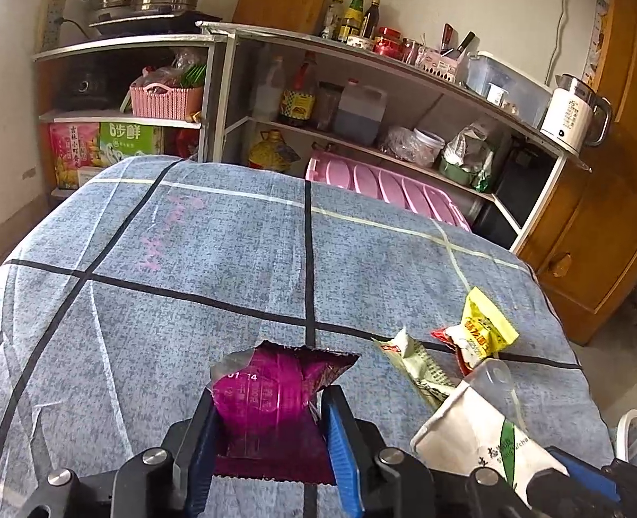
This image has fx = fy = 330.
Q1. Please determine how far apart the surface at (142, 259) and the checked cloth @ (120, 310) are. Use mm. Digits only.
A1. 54

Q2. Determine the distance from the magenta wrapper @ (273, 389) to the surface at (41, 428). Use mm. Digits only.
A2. 126

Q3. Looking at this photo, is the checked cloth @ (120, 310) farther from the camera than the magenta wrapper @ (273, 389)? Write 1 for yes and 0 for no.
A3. 1

